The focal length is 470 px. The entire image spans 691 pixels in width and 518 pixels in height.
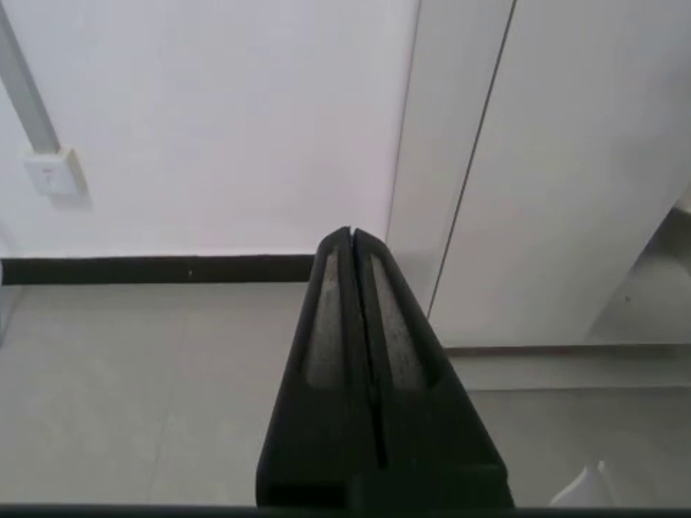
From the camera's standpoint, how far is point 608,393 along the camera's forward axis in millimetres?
755

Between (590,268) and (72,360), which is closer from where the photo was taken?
(590,268)

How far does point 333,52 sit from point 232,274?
1.319ft

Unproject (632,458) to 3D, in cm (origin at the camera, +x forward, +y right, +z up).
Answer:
(68.5, 40.6, -28.3)

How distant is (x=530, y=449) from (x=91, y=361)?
66.9 cm

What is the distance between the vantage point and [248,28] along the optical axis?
0.566 metres

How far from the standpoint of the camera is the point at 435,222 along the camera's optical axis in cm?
52.6

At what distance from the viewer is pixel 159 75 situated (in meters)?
0.587

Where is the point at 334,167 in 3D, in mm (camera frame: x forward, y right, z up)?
(701, -18, 136)

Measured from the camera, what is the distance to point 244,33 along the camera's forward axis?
1.866 ft

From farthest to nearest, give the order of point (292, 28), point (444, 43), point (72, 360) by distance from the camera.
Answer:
point (72, 360), point (292, 28), point (444, 43)

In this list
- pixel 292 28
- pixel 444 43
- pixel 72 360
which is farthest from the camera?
pixel 72 360

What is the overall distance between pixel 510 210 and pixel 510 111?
4.34 inches

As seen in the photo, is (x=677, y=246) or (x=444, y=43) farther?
(x=677, y=246)

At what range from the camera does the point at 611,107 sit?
41.0 cm

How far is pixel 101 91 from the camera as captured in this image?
0.591 metres

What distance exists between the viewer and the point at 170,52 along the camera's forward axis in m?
0.571

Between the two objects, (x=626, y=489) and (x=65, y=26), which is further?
(x=626, y=489)

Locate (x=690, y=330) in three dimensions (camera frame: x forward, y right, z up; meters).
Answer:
(0.676, 0.476, -0.099)

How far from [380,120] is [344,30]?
12.9 centimetres

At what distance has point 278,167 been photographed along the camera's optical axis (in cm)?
69.1

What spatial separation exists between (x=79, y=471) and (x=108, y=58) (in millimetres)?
542

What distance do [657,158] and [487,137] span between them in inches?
6.78
